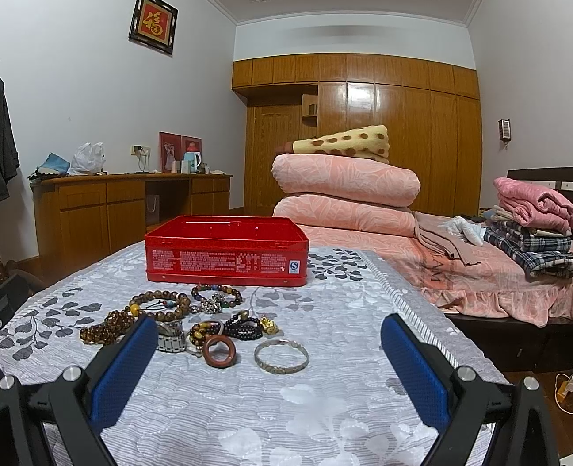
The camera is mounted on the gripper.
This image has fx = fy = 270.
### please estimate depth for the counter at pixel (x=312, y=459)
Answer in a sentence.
Looking through the camera, the counter at pixel (x=312, y=459) is about 0.12 m away.

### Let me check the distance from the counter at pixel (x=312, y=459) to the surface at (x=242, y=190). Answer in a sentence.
A string stretched from the counter at pixel (x=312, y=459) to the surface at (x=242, y=190) would measure 4.34 m.

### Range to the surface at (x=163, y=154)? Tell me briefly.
The surface at (x=163, y=154) sits 2.55 m from the camera.

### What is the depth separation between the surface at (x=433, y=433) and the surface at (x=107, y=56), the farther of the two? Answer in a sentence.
How much farther the surface at (x=107, y=56) is than the surface at (x=433, y=433) from the camera: 1.46 m.

